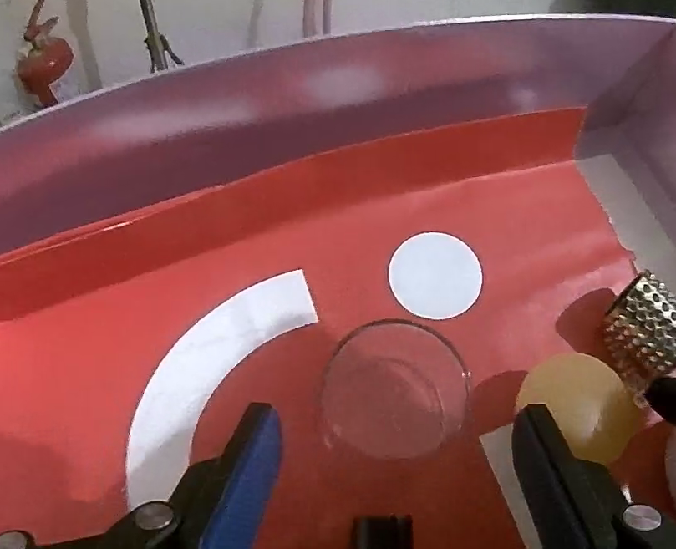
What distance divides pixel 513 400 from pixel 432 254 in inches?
2.25

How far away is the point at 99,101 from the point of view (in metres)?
0.125

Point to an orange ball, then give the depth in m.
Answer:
(579, 407), 0.137 m

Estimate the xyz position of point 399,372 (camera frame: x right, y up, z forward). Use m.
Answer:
(0.019, -0.031, 0.159)

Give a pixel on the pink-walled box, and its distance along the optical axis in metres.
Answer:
(266, 119), 0.151 metres

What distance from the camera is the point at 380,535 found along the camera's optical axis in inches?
4.82

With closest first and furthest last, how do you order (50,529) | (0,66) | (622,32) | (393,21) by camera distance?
1. (50,529)
2. (622,32)
3. (0,66)
4. (393,21)

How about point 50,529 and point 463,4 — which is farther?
point 463,4

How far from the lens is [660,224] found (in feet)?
0.631

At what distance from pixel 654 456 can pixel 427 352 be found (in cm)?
8.8

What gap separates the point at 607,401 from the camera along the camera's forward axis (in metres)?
0.137

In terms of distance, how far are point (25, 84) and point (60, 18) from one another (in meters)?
0.158

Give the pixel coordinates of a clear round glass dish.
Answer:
(395,388)

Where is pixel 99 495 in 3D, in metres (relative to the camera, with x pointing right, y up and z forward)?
(-0.076, -0.067, 0.138)

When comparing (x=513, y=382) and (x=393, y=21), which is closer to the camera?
(x=513, y=382)

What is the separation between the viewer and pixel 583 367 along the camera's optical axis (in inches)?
5.59

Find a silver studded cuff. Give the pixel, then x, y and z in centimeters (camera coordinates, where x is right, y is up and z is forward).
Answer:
[654,327], at (10.1, -1.7, 14.3)

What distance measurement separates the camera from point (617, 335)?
0.502 feet

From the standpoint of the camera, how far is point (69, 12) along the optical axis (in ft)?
2.933

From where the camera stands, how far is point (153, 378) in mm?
156

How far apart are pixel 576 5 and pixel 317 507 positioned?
5.264 feet
